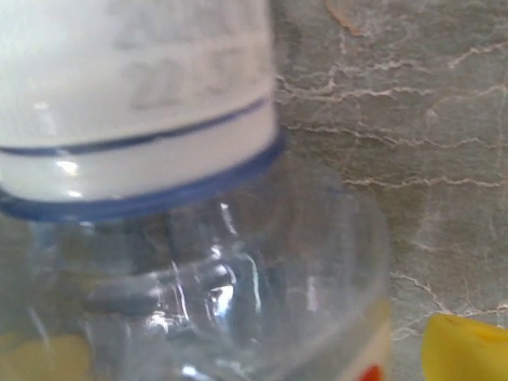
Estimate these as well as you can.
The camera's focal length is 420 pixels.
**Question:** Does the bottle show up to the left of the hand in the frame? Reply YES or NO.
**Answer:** YES

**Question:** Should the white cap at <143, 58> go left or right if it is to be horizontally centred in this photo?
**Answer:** right

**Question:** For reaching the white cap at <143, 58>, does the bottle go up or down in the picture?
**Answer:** up

